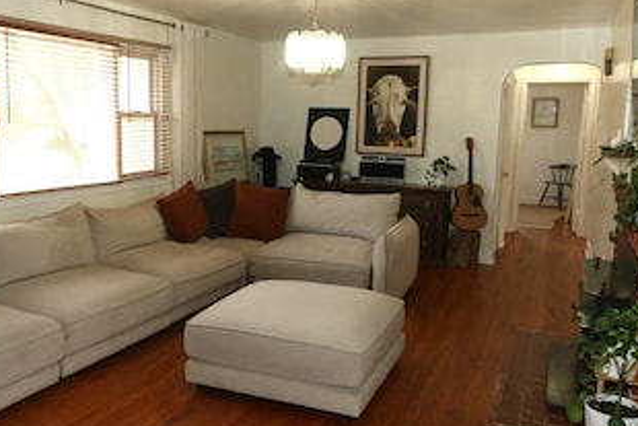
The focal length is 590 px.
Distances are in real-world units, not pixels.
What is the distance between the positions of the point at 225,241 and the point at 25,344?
2189mm

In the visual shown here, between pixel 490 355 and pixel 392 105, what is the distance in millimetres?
3133

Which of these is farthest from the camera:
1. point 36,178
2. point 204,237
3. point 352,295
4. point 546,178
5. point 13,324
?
point 546,178

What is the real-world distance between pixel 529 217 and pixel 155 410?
7.38 meters

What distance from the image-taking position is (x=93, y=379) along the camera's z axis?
3129 mm

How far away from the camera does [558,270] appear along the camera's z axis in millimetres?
5940

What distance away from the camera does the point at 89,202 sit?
4.34 meters

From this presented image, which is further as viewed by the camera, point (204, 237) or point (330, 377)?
point (204, 237)

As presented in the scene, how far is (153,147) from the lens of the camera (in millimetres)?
5024

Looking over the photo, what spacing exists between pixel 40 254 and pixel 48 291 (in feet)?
1.20

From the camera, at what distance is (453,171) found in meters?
6.01

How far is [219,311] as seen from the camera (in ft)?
9.98

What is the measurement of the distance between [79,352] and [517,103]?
5833mm

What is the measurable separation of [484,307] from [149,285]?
101 inches

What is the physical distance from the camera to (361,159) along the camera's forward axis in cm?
639

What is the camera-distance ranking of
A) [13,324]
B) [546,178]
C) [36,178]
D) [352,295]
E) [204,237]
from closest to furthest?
1. [13,324]
2. [352,295]
3. [36,178]
4. [204,237]
5. [546,178]

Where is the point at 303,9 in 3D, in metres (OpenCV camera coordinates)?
(-0.13, -1.59, 4.60)

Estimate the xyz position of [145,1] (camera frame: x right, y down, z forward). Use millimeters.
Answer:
(-1299, -1575, 4288)

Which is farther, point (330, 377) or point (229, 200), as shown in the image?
point (229, 200)

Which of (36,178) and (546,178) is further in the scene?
(546,178)

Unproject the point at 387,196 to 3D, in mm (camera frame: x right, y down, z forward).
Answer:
(559, -143, 5050)

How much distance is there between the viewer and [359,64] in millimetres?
6225

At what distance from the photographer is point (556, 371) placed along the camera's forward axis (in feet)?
11.1
